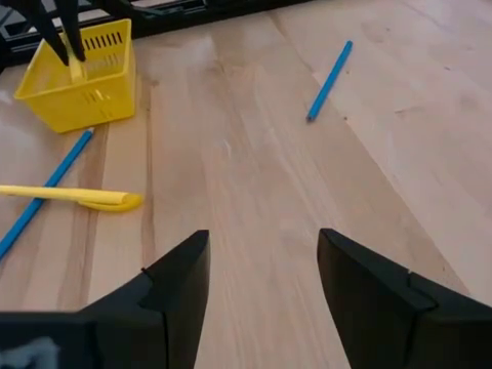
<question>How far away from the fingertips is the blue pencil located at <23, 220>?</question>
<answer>25.0 cm</answer>
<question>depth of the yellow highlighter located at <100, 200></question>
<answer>26.6 cm</answer>
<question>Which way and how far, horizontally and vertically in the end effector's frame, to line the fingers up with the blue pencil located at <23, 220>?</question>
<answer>18.6 cm to the left and 6.9 cm down</answer>
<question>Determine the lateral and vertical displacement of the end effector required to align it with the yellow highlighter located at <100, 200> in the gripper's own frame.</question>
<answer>11.6 cm to the left and 4.9 cm down</answer>
